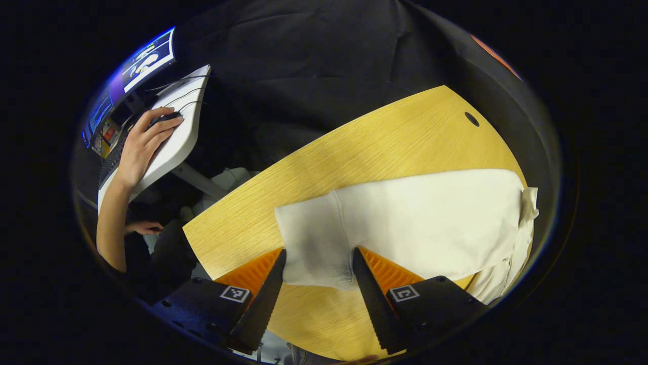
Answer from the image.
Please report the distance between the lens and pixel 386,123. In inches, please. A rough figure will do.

Approximately 8 inches.

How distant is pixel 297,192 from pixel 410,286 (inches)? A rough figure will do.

Approximately 5 inches.

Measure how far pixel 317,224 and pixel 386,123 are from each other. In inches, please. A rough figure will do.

Approximately 7 inches.

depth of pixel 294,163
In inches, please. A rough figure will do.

Approximately 6 inches.

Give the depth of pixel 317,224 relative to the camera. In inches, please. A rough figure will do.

Approximately 6 inches.

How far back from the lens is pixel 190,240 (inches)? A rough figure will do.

Approximately 5 inches.

